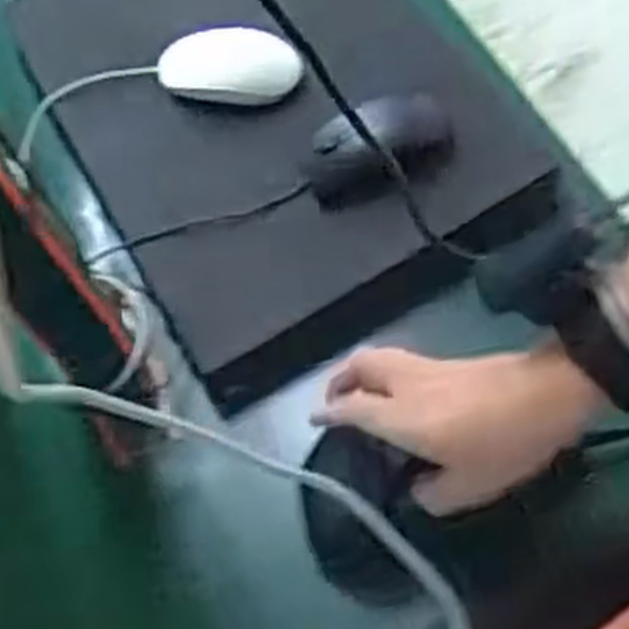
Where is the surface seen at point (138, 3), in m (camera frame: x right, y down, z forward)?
(-0.153, -0.268, 0.919)

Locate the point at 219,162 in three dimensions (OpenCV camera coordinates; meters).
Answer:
(-0.069, -0.111, 0.790)

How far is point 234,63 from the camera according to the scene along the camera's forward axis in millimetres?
813

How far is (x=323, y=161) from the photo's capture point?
77.0 cm

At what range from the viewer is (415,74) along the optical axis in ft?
2.590

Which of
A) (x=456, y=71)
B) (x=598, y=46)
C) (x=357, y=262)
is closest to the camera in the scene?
(x=357, y=262)

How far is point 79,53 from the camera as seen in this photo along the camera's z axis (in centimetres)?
91.6

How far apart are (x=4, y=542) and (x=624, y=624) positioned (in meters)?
0.376

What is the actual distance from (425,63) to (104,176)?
0.830 ft

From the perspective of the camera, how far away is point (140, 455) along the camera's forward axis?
0.745 m

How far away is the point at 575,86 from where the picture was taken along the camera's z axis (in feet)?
5.390

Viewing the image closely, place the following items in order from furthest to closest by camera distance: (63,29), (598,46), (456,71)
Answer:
(598,46) → (63,29) → (456,71)

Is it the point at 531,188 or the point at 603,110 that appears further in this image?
the point at 603,110

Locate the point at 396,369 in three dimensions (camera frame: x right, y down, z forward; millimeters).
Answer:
(47, 30, 622)

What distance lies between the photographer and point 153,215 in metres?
0.778

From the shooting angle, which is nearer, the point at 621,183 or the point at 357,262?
the point at 357,262

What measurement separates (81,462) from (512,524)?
0.913 feet

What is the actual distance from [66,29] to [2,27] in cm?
5.2

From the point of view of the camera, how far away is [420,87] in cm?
78.5

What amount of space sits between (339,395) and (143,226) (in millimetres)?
231

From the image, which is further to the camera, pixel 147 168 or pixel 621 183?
pixel 621 183

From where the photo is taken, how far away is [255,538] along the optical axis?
0.762 m

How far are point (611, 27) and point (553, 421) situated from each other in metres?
1.262
